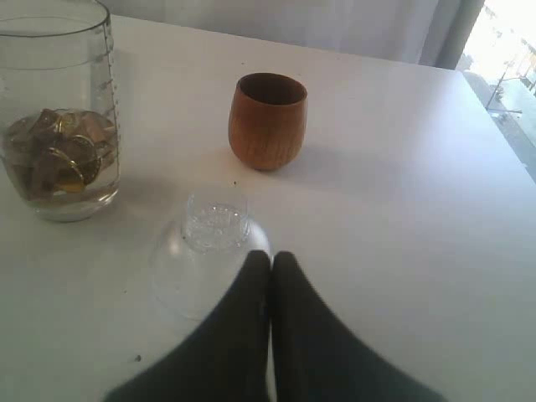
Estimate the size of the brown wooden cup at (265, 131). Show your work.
Real size ~ 9.4 cm
Opposite edges: (262, 169), (272, 74)
Apparent size = sqrt((272 - 262)**2 + (169 - 74)**2) = 96 px
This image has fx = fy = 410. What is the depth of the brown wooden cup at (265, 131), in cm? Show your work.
Distance = focal length * real size / apparent size = 410 * 9.4 / 96 = 40.1 cm
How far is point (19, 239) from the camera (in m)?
0.314
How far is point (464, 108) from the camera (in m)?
0.596
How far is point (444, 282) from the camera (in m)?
0.330
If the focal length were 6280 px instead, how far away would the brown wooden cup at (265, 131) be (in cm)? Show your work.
Distance = focal length * real size / apparent size = 6280 * 9.4 / 96 = 614.9 cm
